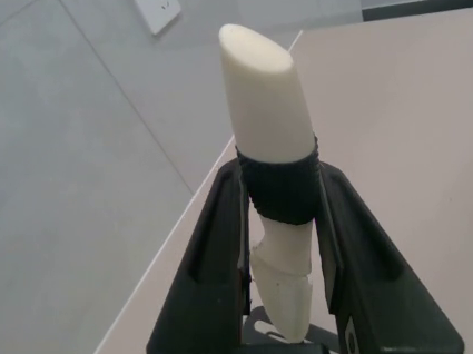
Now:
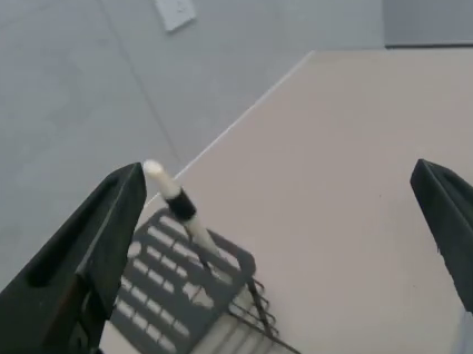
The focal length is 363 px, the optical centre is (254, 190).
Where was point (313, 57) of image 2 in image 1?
[303, 37]
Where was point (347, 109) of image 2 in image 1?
[369, 95]
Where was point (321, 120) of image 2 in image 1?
[342, 113]
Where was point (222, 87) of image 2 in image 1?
[220, 91]
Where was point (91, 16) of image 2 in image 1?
[57, 30]
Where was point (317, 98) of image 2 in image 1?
[327, 86]
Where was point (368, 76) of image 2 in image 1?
[378, 51]
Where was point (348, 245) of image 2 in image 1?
[443, 274]
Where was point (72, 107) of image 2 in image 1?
[55, 157]
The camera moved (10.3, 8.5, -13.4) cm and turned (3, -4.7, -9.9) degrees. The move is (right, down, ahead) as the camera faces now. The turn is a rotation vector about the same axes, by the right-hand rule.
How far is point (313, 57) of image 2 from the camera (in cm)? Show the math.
In image 1: (303, 37)
Lens distortion: small
With the camera's turn undone = (303, 37) rotated by (-3, 4.7, 9.9) degrees = (356, 70)
Shift in x = 356 - 313 = 43 px
Pixels from centre = 356 - 254 = 102 px
Depth = (focal length · move right - pixels from centre · move ahead) / shift = (363 · 10.3 - 102 · (-13.4)) / 43 = (3738.9 - (-1366.8)) / 43 = 5105.7 / 43 = 118.7 cm
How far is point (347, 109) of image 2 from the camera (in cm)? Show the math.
In image 1: (369, 95)
Lens distortion: small
With the camera's turn undone = (369, 95) rotated by (-3, 4.7, 9.9) degrees = (415, 136)
Shift in x = 415 - 347 = 68 px
Pixels from centre = 415 - 254 = 161 px
Depth = (focal length · move right - pixels from centre · move ahead) / shift = (363 · 10.3 - 161 · (-13.4)) / 68 = (3738.9 - (-2157.4)) / 68 = 5896.3 / 68 = 86.7 cm
